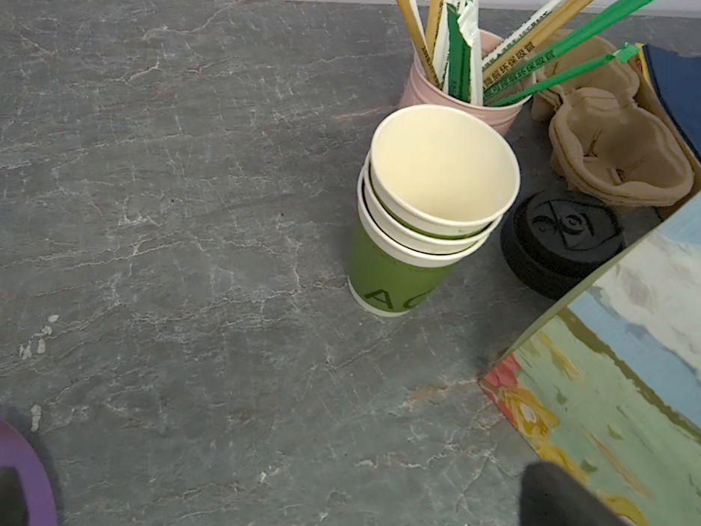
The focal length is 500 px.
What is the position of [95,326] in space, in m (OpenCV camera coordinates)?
(-0.196, 0.046, 0.364)

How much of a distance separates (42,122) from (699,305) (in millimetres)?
511

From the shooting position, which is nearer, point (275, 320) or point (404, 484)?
point (404, 484)

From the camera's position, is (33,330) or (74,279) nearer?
(33,330)

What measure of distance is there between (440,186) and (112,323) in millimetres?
259

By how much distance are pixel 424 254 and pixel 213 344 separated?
0.171m

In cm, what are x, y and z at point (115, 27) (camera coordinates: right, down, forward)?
(-27.2, -25.5, 52.6)

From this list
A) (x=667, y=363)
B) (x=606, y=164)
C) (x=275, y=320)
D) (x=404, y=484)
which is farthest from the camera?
(x=606, y=164)

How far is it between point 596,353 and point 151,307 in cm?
29.8

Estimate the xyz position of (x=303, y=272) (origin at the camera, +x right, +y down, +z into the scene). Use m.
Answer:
(-0.041, 0.006, 0.423)

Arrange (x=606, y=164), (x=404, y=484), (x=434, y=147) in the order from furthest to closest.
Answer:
(x=606, y=164) > (x=404, y=484) > (x=434, y=147)

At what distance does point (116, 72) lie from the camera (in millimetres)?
492

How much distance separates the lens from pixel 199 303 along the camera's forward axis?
0.391 meters

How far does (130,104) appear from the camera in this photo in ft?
1.560

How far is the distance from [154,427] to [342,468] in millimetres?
131

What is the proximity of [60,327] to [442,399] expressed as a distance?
290mm

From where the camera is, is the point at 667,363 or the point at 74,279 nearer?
the point at 667,363

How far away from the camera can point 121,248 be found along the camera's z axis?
0.399 m

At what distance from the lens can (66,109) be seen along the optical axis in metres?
0.456

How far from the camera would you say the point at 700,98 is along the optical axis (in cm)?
54.0

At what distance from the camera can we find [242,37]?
21.77 inches

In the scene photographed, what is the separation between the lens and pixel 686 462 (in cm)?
32.4

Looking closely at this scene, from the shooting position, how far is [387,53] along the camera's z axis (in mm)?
584
